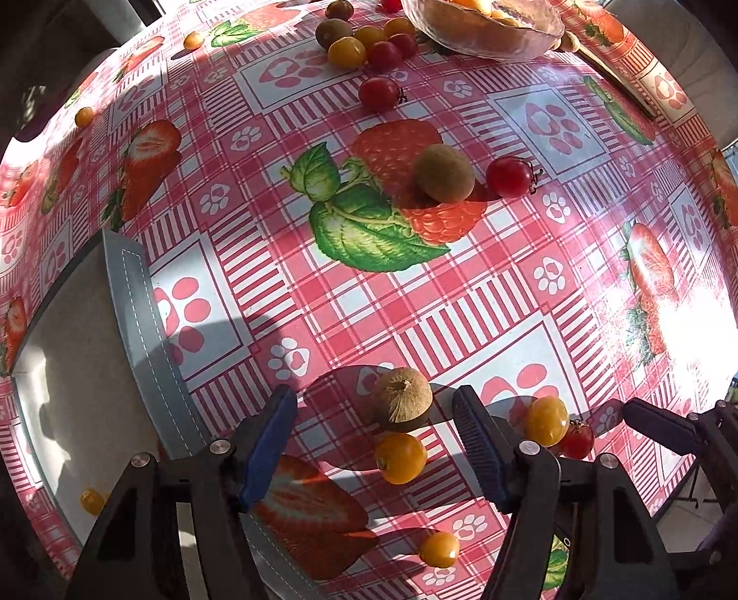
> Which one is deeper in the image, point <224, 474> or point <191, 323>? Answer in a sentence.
Measured from the camera, the farther of point <191, 323> and point <224, 474> is point <191, 323>.
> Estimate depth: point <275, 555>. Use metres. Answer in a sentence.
The distance from the camera to point <275, 555> is 0.098 m.
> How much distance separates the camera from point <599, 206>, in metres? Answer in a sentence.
From the lens, point <599, 206> is about 0.131 m away.
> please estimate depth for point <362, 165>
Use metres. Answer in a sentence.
Relative to the camera, point <362, 165> sits at a depth of 0.136 m.
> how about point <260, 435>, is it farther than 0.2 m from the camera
no
